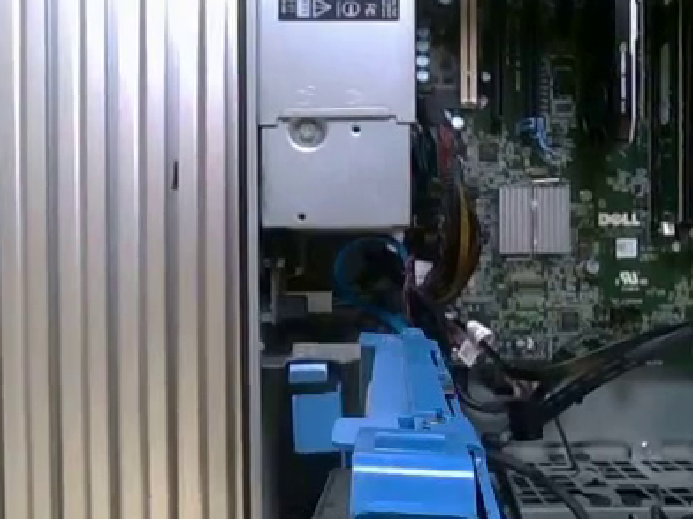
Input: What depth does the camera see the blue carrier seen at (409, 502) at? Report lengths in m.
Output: 0.107 metres
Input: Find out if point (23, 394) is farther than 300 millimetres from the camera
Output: Yes
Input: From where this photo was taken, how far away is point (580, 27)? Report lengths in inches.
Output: 17.0 inches
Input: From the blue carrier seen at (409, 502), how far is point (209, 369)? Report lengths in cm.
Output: 37.0 centimetres
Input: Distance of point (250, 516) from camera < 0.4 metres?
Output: Yes
